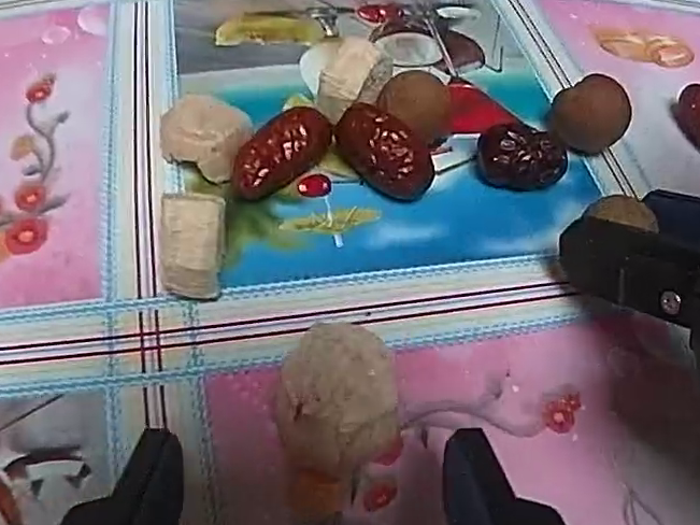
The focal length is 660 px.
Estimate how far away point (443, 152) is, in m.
0.188
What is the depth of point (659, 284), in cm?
12.7
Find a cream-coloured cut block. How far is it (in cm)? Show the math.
Location: (194, 220)
Edges: (192, 298), (194, 195)
Apparent size = √((194 - 192)² + (298 - 195)²) = 103 px
True size ≈ 2.3 cm
Distance from the camera = focal length · true size / apparent size = 660 · 2.3 / 103 = 14.7 cm
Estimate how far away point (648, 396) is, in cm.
14.7
